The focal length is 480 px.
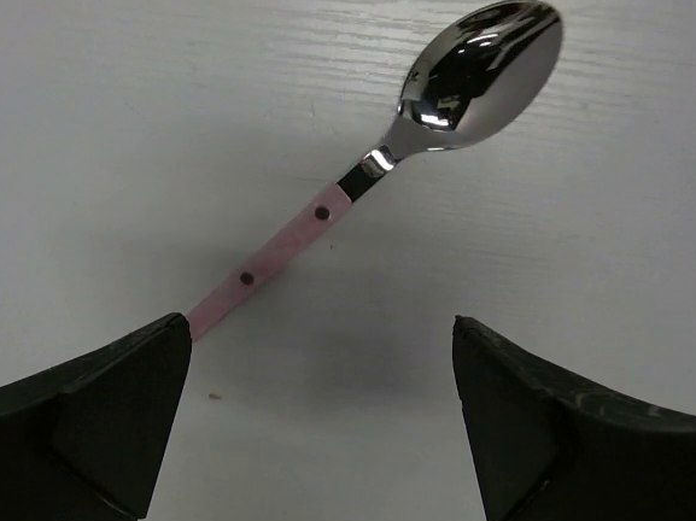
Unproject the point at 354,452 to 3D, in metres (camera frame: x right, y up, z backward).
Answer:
(0.003, -0.100, -0.243)

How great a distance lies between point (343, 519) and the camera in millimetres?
256

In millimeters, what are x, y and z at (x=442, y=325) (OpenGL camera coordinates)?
(43, -30, -219)

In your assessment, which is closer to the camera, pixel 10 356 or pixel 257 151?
pixel 257 151

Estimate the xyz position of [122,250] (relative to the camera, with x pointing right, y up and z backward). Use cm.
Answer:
(-10.6, 0.5, -22.0)

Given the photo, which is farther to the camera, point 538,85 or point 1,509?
point 538,85

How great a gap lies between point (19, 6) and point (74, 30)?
24 millimetres

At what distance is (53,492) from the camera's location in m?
0.076

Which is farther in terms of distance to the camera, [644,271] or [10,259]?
[10,259]

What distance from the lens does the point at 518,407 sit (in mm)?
95

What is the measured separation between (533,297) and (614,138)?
72 millimetres

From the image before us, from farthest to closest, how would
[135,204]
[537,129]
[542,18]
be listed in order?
[135,204], [537,129], [542,18]

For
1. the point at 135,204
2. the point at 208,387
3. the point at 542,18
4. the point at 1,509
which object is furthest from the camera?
the point at 208,387

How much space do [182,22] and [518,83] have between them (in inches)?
5.20

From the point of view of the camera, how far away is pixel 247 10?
0.613ft

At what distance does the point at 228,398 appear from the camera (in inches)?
9.40

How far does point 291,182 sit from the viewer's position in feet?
0.673

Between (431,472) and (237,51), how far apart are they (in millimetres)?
219

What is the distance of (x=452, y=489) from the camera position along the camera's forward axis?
24.5 cm

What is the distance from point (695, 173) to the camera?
193mm

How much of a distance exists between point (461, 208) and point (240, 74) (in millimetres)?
107

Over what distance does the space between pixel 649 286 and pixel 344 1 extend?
175 millimetres

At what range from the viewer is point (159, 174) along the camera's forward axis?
8.20 inches
